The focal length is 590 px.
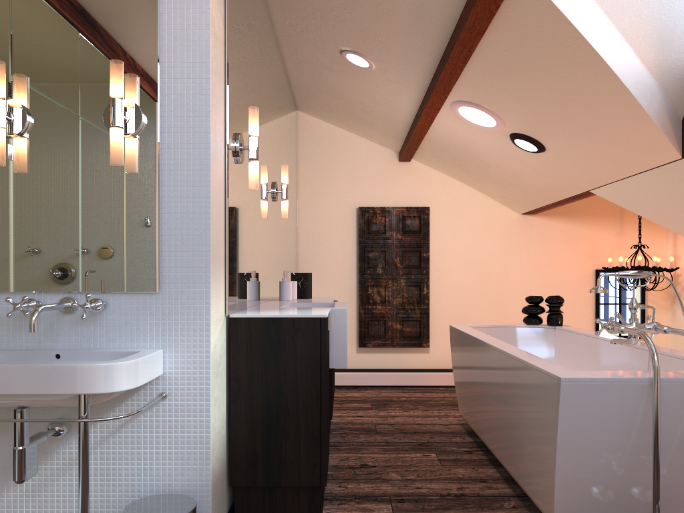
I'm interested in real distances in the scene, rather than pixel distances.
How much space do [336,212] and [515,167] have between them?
1.75 m

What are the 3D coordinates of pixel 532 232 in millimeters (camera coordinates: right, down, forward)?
(1740, -434, 5418)

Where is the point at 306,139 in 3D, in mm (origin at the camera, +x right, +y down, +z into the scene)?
(-323, -1290, 5445)

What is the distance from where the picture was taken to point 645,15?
2.45m

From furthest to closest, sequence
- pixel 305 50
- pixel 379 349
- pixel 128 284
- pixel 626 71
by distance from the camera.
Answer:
pixel 379 349 > pixel 305 50 > pixel 626 71 > pixel 128 284

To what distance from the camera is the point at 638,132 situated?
2.83 m

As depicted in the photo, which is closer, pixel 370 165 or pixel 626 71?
pixel 626 71

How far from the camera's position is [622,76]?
2494 mm

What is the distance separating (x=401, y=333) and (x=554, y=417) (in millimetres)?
3329

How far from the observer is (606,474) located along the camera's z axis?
2079 millimetres

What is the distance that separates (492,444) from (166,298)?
6.19 feet

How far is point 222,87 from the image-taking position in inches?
85.2

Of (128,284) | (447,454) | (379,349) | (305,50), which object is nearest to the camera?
(128,284)

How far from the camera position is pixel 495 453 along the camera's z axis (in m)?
2.99

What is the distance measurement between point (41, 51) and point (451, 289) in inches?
161

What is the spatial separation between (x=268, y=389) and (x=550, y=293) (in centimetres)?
388

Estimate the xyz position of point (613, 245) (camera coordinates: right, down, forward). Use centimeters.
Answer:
(248, -32, 541)

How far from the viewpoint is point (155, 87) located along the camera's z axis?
196 cm

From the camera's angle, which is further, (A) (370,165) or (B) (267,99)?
(A) (370,165)

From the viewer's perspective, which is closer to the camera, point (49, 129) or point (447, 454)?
point (49, 129)

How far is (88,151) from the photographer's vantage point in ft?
6.39

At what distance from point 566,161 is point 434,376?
2.29 m

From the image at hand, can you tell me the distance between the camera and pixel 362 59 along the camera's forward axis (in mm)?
3553
